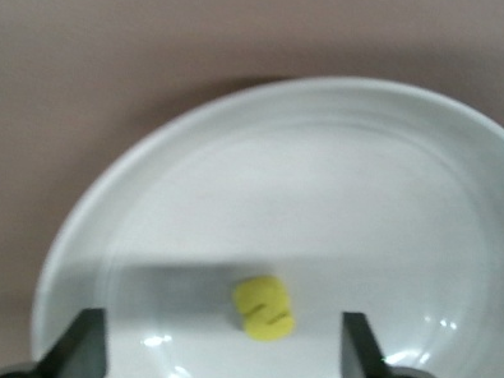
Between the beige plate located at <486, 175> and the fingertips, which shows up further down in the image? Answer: The fingertips.
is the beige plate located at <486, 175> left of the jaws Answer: No.
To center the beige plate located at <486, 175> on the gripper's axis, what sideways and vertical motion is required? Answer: Right 9.2 cm, then up 4.9 cm.
